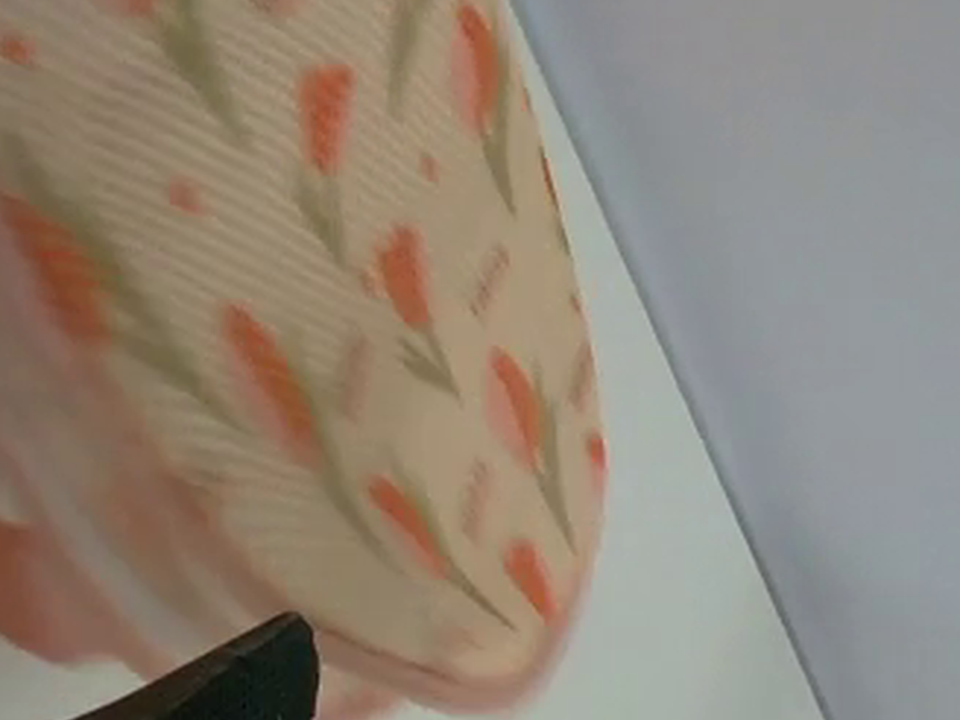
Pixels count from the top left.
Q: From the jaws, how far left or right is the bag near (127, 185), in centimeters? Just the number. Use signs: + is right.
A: -10.0
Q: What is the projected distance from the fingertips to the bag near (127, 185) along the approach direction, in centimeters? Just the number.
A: 10.5
